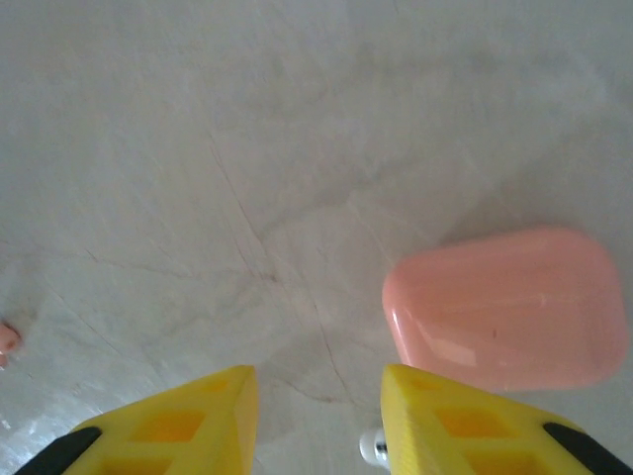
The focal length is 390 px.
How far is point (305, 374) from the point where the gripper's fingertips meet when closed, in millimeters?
66

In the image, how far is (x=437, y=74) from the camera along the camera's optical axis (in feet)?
0.357

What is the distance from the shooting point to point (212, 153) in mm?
144

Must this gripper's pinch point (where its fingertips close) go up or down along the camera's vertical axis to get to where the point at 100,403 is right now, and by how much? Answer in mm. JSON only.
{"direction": "down", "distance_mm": 57}

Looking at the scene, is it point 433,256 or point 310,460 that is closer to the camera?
point 433,256

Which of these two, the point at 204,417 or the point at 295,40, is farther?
the point at 295,40

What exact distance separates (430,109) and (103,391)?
0.217m

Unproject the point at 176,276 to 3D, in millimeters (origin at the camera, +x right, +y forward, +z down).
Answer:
(-58, 168, 16)

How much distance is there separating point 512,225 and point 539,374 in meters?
0.041

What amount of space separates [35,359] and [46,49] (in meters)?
0.175

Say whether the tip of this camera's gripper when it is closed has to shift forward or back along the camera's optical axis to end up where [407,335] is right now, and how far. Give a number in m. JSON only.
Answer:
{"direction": "forward", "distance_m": 0.021}

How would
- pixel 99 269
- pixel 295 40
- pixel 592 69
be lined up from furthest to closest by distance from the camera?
1. pixel 99 269
2. pixel 295 40
3. pixel 592 69

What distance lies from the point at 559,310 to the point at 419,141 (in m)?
0.059

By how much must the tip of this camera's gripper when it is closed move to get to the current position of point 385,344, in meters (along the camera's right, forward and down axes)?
(0.025, 0.046, 0.003)

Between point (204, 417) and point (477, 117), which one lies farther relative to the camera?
point (477, 117)

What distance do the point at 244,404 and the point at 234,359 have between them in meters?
0.093

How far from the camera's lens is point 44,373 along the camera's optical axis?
0.230 meters

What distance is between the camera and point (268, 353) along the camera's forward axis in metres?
0.160

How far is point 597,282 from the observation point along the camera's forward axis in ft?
0.300

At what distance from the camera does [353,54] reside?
0.379 feet

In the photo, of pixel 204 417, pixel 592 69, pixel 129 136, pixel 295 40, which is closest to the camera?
pixel 204 417

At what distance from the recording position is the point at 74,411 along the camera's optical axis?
9.04 inches

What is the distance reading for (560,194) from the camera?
4.16 inches

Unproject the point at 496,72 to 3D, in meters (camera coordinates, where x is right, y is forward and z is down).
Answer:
(0.049, 0.103, -0.045)

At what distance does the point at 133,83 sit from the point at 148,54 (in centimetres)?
1.3

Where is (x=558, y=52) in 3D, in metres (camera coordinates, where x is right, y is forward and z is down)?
(0.062, 0.097, -0.047)

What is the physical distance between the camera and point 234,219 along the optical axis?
5.82 inches
